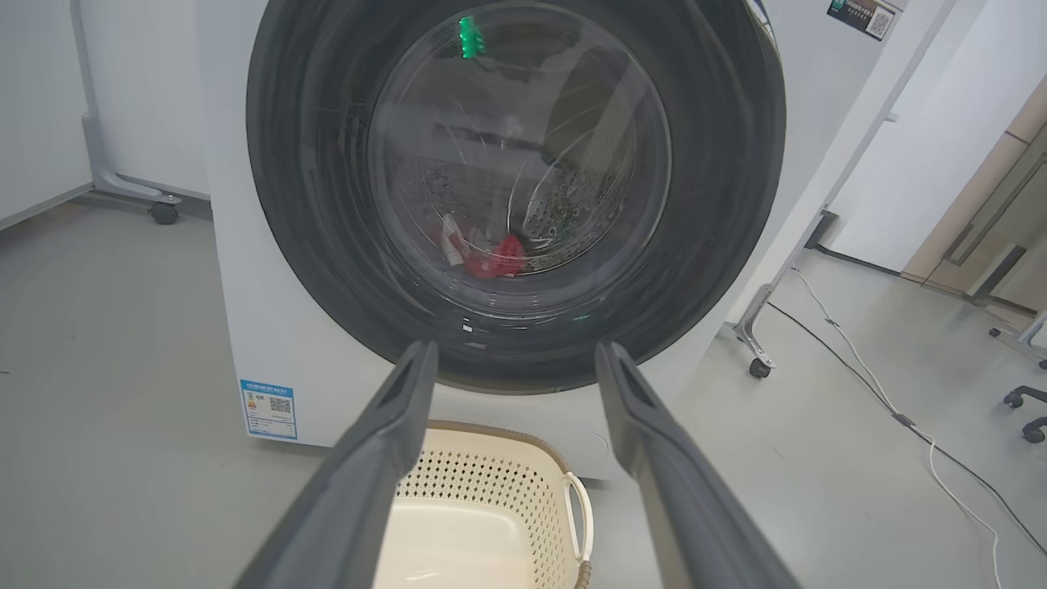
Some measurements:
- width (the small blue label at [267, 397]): 6.9cm
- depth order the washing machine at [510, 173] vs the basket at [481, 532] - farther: the basket
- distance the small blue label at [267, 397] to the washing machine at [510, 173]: 42.0cm
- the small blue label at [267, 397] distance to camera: 51.0cm
